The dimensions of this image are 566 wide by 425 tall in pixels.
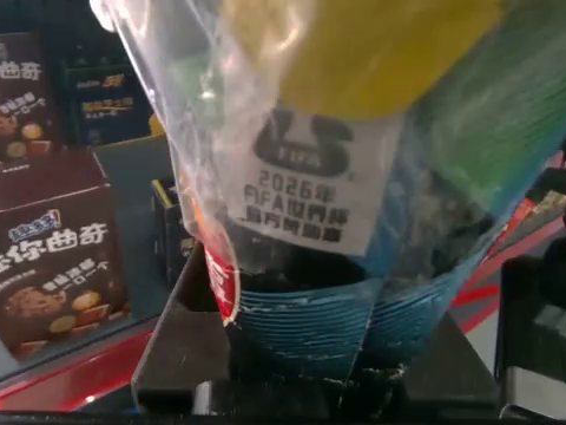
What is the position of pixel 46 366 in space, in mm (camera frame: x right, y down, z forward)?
(-179, 116, 277)

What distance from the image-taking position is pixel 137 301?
33.1 centimetres

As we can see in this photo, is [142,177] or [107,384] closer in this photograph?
[107,384]

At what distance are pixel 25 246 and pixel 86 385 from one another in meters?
0.14

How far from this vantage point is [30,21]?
38.2 centimetres

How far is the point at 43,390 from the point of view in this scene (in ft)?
0.90

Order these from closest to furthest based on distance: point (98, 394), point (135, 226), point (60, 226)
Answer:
point (60, 226) < point (98, 394) < point (135, 226)

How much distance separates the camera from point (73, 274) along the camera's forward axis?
0.833 feet

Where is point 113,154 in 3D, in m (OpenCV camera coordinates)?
(-0.219, -0.076, 0.487)

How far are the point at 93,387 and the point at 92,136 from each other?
11.59 inches

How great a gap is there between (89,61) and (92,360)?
0.34m

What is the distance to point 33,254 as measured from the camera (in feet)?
0.74

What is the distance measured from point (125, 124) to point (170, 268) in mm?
236

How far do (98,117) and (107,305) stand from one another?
256 millimetres

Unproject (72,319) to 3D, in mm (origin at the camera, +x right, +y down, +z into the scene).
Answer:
(-160, 81, 281)

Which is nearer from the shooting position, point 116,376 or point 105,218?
point 105,218

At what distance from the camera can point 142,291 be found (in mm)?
340

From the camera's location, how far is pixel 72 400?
0.965ft

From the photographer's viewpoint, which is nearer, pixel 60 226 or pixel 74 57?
pixel 60 226

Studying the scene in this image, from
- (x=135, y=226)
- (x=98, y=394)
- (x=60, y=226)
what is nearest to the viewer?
(x=60, y=226)

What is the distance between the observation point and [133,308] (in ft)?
1.07

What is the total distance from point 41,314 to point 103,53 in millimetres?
322

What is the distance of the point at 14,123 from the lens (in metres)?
0.39
